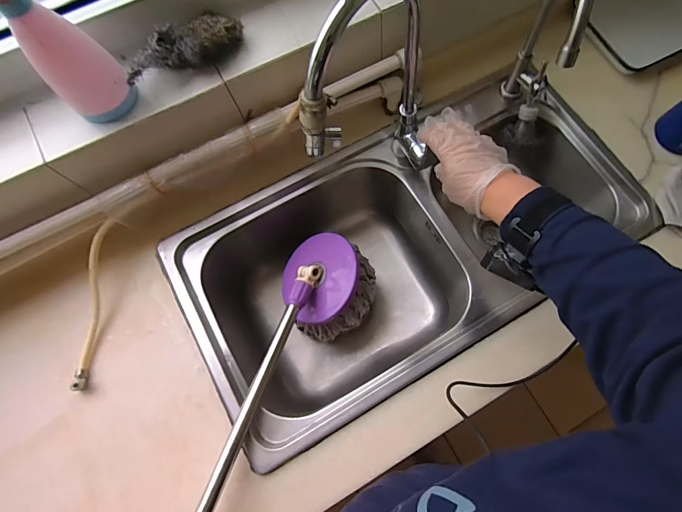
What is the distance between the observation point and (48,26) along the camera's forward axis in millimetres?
449

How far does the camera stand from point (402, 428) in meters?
0.530

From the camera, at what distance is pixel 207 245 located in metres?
0.673

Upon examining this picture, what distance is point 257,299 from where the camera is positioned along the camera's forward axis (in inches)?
31.57

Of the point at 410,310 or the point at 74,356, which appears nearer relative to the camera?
the point at 74,356

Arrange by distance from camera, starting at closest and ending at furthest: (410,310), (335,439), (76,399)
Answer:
(335,439) < (76,399) < (410,310)

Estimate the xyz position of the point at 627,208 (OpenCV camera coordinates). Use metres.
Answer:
(0.495, -0.082, 0.604)

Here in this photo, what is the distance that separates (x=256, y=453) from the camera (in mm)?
544

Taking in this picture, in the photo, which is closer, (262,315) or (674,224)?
(674,224)

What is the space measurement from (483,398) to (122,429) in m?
0.534

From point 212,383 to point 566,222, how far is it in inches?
20.58

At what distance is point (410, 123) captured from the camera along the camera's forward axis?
1.999ft

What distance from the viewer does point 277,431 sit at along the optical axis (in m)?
0.555

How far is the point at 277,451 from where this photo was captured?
1.783 ft

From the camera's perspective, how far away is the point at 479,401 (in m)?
0.531

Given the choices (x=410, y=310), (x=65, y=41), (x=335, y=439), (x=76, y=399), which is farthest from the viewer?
(x=410, y=310)

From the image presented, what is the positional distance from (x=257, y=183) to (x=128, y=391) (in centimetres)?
38.4

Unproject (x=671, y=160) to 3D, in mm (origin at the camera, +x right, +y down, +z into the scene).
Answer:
(581, -167, 609)

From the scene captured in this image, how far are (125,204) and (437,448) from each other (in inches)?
22.43

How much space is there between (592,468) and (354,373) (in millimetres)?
518

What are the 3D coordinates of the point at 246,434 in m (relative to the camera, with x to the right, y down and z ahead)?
(-0.130, 0.256, 0.551)

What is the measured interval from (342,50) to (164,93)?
0.872 feet

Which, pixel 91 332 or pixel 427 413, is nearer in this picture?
pixel 427 413
